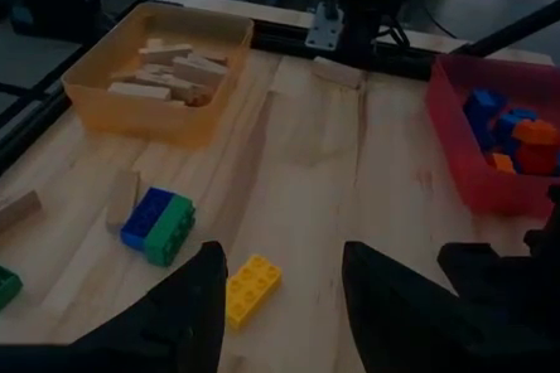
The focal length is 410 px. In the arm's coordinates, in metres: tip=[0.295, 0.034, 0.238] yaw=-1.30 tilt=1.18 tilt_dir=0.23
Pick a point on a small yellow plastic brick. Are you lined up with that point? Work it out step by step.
Small yellow plastic brick: at (252, 284)
Where the gripper would land, going straight down: below the picture
Error right in the picture ≈ 0.008 m
Error up in the picture ≈ 0.144 m
Picture right, in the arm's axes = (cos(yaw), sin(yaw)) = (cos(-1.30), sin(-1.30)) = (0.267, -0.964)
Picture up, in the arm's axes = (-sin(yaw), cos(yaw)) = (0.964, 0.267)
Move = error right * picture right + error up * picture up = 0.008 * (0.267, -0.964) + 0.144 * (0.964, 0.267) = (0.141, 0.031) m
Goal = tip + move = (0.295, 0.034) + (0.141, 0.031) = (0.436, 0.065) m
Length of the move = sqrt(0.141^2 + 0.031^2) = 0.144 m
Lined up (within 0.02 m)? 0.144 >= 0.02, so no
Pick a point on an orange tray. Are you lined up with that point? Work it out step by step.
Orange tray: at (126, 115)
Where the gripper would land, going straight down: below the picture
Error right in the picture ≈ -0.145 m
Error up in the picture ≈ 0.357 m
Picture right, in the arm's axes = (cos(yaw), sin(yaw)) = (cos(-1.30), sin(-1.30)) = (0.267, -0.964)
Picture up, in the arm's axes = (-sin(yaw), cos(yaw)) = (0.964, 0.267)
Move = error right * picture right + error up * picture up = -0.145 * (0.267, -0.964) + 0.357 * (0.964, 0.267) = (0.305, 0.235) m
Goal = tip + move = (0.295, 0.034) + (0.305, 0.235) = (0.600, 0.269) m
Length of the move = sqrt(0.305^2 + 0.235^2) = 0.385 m
Lined up (within 0.02 m)? 0.385 >= 0.02, so no
